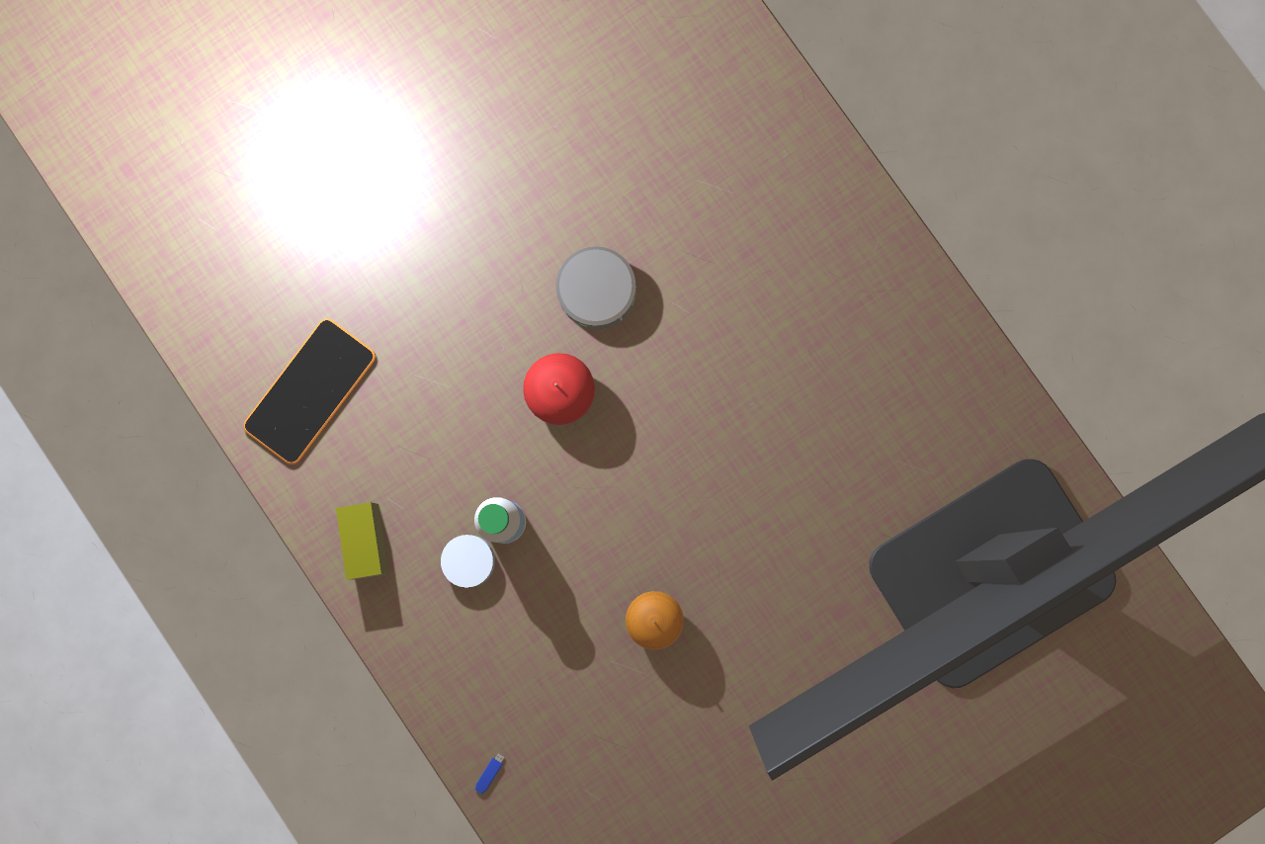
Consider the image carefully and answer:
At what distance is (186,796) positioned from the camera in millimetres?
2378

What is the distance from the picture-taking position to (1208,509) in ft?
4.102

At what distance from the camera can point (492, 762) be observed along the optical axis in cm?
169.8

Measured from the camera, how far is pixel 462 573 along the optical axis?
1.703 m

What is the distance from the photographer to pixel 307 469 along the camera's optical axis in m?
1.739

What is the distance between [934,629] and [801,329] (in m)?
0.393

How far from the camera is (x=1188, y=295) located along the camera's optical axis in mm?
2395

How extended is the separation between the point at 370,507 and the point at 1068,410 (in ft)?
3.801

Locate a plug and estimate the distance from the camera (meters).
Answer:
(489, 774), 1.697 meters

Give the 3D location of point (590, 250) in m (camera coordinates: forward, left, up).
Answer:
(1.715, 0.045, 0.182)

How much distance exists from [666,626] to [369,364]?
16.81 inches

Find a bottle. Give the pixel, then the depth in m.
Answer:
(500, 520), 1.622 m

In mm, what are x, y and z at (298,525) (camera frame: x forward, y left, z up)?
(1734, 358, -111)

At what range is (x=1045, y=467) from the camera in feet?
5.585

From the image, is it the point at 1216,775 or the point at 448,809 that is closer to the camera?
the point at 1216,775

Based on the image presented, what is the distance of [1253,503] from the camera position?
2.364 meters

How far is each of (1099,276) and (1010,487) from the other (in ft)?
2.667

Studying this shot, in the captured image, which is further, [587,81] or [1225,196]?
[1225,196]

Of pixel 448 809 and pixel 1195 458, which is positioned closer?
pixel 1195 458
